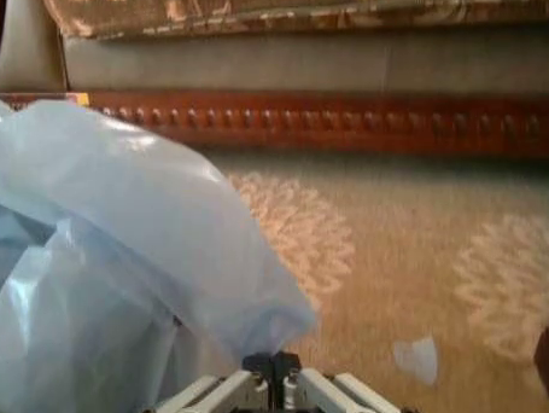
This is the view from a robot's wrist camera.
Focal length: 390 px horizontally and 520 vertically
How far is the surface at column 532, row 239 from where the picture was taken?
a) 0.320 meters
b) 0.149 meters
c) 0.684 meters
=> c
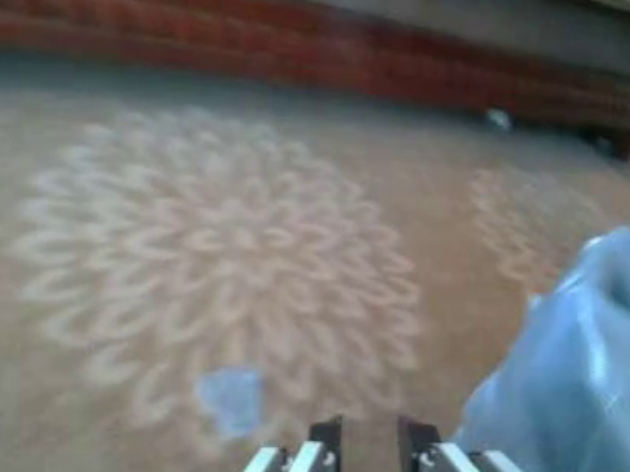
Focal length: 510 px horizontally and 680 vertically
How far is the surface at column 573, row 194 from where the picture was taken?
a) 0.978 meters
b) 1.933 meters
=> a
